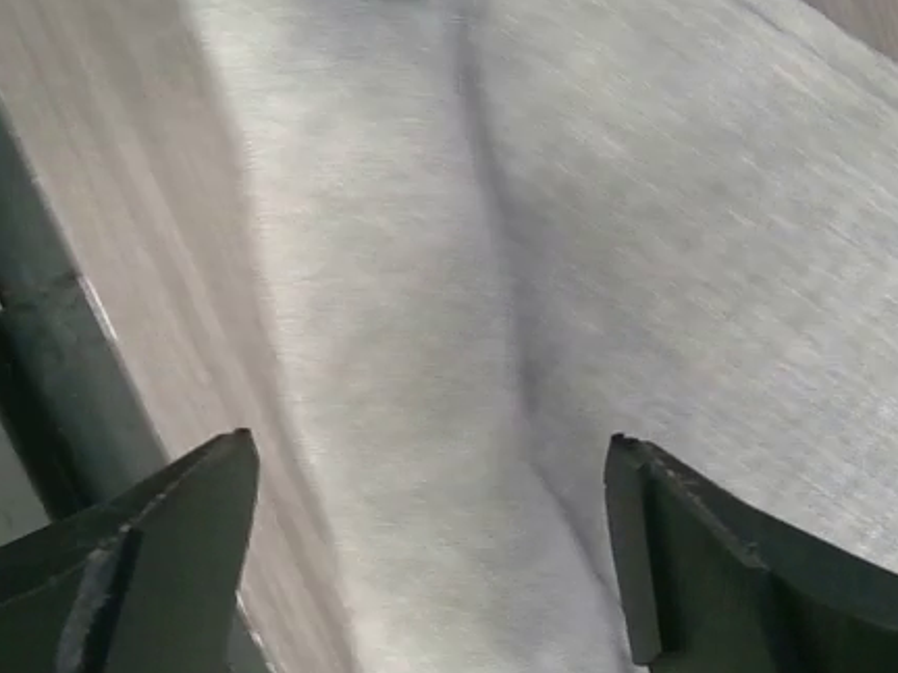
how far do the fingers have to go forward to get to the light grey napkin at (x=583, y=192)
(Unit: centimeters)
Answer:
7.3 cm
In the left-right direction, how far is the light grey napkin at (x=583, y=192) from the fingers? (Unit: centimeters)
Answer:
3.5 cm to the right
